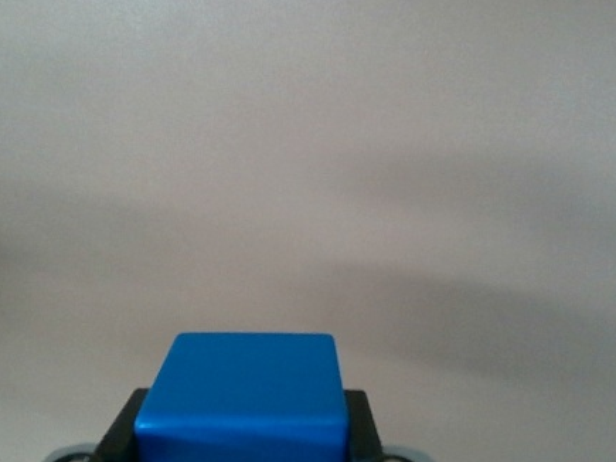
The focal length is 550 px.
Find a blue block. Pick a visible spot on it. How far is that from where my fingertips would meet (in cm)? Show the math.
Where the fingertips would meet: pixel (253, 420), depth ≈ 16.4 cm
Blue block: pixel (241, 438), depth ≈ 12.5 cm
Ahead = object depth - fingertip depth = 12.5 - 16.4 = -3.9 cm
Right of the fingertips ≈ 0.0 cm
Down from the fingertips ≈ -1.0 cm
Distance = √(ahead² + right² + down²) = √((-3.9)² + 0.0² + (-1.0)²) = 4.0 cm
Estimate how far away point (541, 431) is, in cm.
37.2
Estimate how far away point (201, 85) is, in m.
0.336
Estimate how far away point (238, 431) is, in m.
0.125
